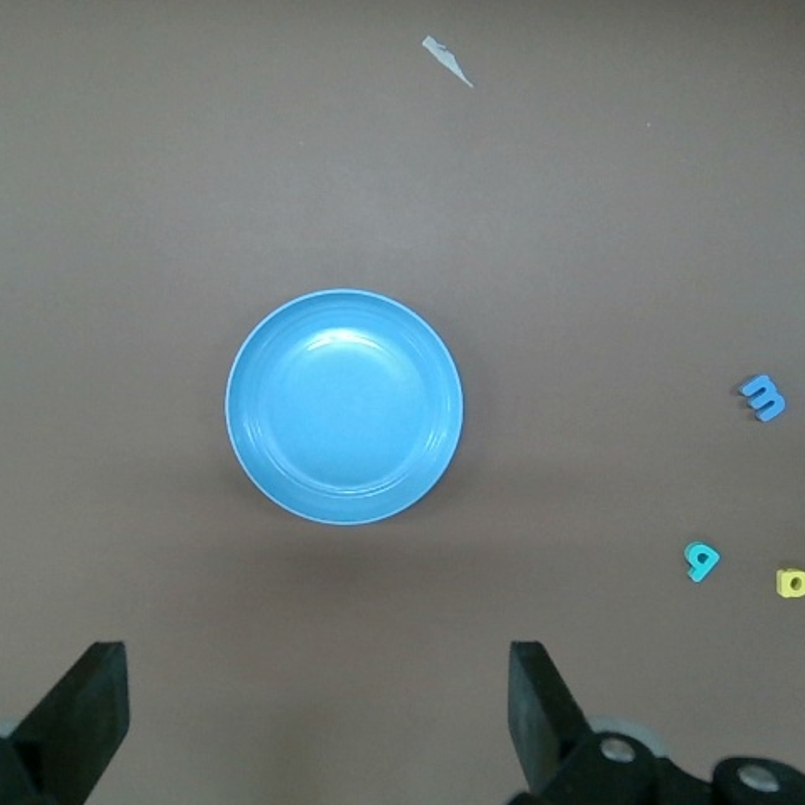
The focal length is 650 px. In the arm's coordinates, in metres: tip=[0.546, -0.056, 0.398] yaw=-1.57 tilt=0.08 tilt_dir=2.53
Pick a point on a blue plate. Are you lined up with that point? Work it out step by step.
Blue plate: pixel (342, 398)
Going straight down, the gripper lands at: (369, 411)
Gap right in the picture ≈ -0.023 m
Gap up in the picture ≈ 0.012 m
Picture right, in the arm's axes = (cos(yaw), sin(yaw)) = (cos(-1.57), sin(-1.57)) = (0.001, -1.000)
Picture up, in the arm's axes = (-sin(yaw), cos(yaw)) = (1.000, 0.001)
Move = gap right · picture right + gap up · picture up = -0.023 · (0.001, -1.000) + 0.012 · (1.000, 0.001) = (0.012, 0.023) m
Target = tip + move = (0.546, -0.056) + (0.012, 0.023) = (0.558, -0.033) m
Length of the move = √(0.012² + 0.023²) = 0.026 m
Lined up (within 0.02 m)? 0.026 ≥ 0.02, so no
